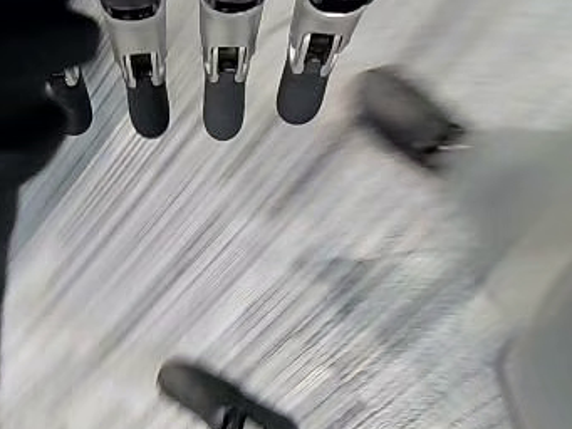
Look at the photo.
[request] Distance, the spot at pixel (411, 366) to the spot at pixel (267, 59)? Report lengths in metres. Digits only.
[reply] 0.37
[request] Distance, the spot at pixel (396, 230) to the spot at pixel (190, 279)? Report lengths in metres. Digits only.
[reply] 0.24
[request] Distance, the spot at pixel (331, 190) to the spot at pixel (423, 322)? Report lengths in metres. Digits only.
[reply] 0.17
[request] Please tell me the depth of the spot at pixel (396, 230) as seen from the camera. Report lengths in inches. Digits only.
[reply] 23
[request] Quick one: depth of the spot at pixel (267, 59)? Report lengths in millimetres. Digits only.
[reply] 589
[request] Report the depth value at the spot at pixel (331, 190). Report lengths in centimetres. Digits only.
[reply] 60
